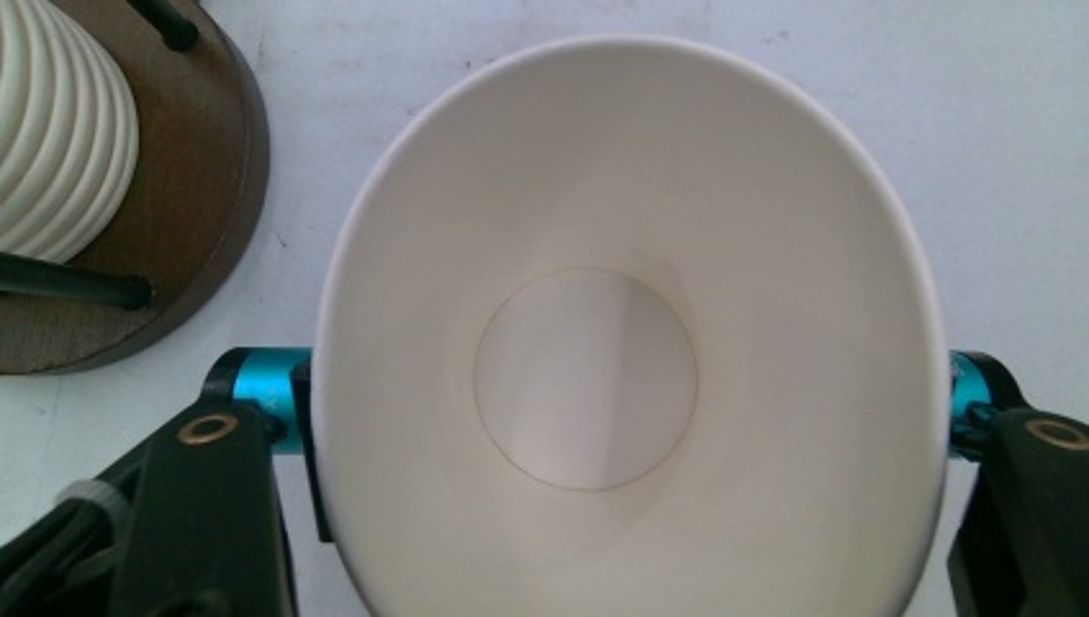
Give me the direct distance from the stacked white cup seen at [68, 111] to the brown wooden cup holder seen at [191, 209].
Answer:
Roughly 0.028 m.
